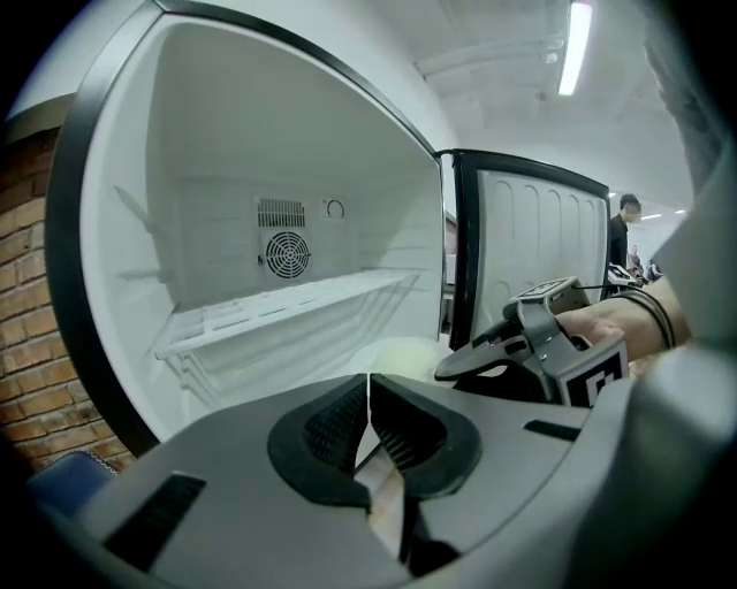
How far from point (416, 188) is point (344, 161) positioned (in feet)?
0.43

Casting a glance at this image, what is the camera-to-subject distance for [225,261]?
0.20 meters

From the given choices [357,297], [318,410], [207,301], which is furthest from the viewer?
[357,297]

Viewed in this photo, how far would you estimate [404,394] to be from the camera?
0.07 m

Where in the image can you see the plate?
(403, 354)

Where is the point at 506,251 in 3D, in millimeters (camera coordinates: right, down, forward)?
(239, -74, 254)

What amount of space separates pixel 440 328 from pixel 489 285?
12.4 cm

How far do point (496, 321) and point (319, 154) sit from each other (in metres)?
0.41

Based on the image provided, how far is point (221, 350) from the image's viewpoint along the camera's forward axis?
0.681ft

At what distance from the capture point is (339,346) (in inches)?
15.87

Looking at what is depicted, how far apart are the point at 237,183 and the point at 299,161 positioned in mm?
99

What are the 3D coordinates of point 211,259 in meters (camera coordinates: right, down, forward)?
(-0.219, -0.048, 0.189)

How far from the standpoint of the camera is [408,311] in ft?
1.16

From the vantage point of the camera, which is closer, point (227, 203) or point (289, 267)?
point (227, 203)

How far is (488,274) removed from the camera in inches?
10.68

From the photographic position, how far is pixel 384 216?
1.097 feet

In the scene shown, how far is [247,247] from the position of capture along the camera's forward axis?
0.23 metres

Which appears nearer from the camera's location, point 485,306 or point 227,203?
point 227,203
